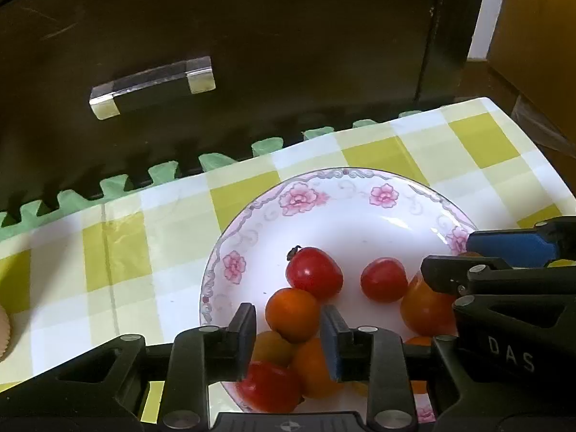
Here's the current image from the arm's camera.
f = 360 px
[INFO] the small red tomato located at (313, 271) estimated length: 37 mm.
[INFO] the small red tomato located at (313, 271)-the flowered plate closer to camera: The small red tomato.
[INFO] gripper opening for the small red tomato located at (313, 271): 26 mm.
